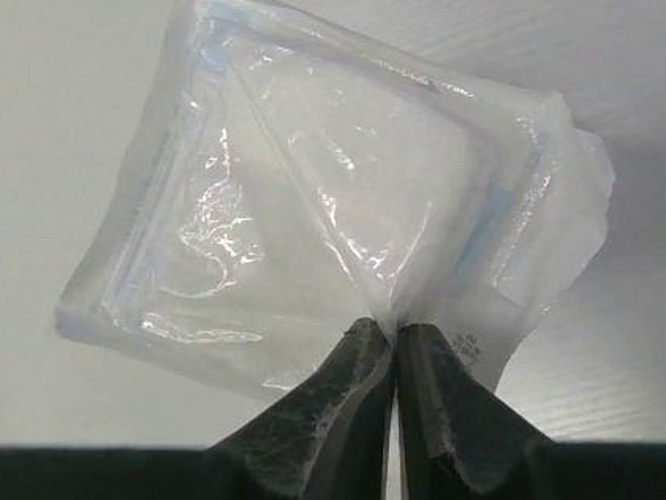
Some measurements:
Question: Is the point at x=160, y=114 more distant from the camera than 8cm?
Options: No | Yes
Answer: Yes

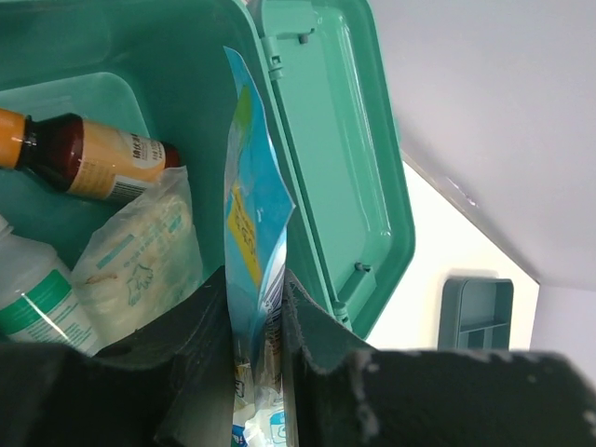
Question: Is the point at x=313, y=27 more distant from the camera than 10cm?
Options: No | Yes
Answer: Yes

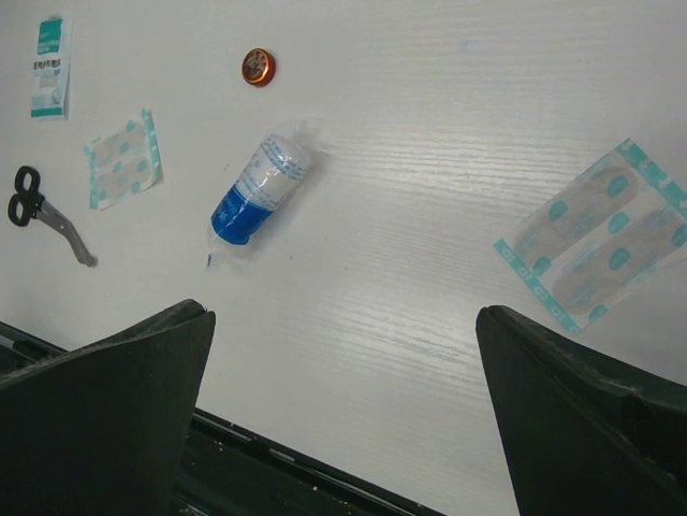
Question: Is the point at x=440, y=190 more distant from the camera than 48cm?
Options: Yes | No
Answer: No

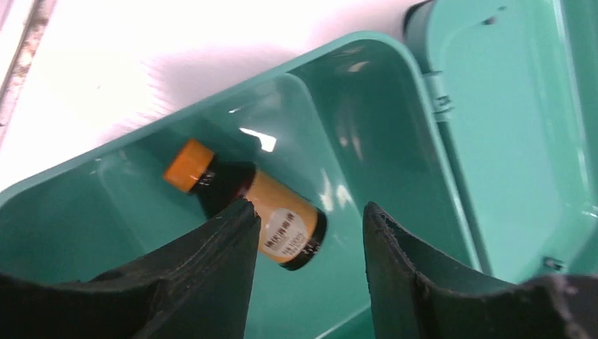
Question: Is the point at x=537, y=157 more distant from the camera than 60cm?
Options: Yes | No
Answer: No

